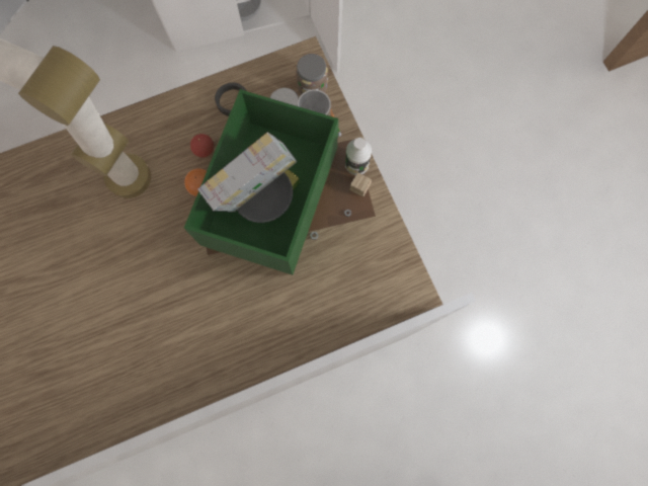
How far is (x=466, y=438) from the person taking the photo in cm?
210.2

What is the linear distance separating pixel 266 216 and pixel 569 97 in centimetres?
174.7

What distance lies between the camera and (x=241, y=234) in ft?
4.717

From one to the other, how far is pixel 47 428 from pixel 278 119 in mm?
965

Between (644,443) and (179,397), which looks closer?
(179,397)

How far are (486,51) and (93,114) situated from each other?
200.0cm

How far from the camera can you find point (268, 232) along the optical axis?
143.9cm

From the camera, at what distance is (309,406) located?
2.135 meters

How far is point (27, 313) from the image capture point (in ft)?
4.570

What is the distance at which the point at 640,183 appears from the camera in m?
2.354

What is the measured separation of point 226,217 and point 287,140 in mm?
273

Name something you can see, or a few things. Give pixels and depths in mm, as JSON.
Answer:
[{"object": "cube", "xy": [360, 184], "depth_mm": 1430}, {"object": "box", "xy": [247, 174], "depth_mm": 1197}, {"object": "bottle", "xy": [357, 156], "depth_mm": 1378}, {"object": "jar", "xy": [311, 73], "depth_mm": 1443}]

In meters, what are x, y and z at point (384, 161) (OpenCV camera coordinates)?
(0.265, -0.359, 2.386)

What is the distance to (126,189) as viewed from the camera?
143.7cm

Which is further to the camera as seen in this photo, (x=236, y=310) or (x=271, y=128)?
(x=271, y=128)

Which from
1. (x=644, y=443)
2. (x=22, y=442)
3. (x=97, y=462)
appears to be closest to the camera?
(x=97, y=462)

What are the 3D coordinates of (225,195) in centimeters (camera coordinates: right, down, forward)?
(-22.0, -10.5, 120.5)

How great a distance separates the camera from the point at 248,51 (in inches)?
99.37
